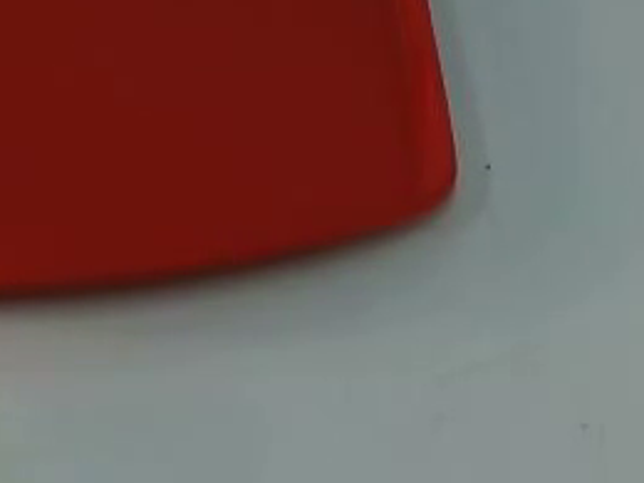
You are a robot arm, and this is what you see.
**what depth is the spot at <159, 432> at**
46.7 cm

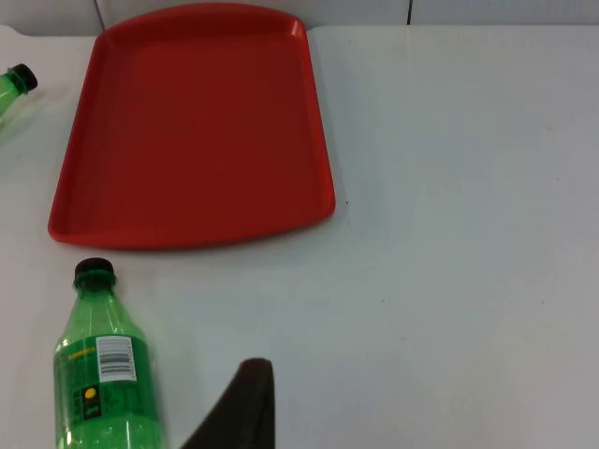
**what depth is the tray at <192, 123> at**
61.6 cm

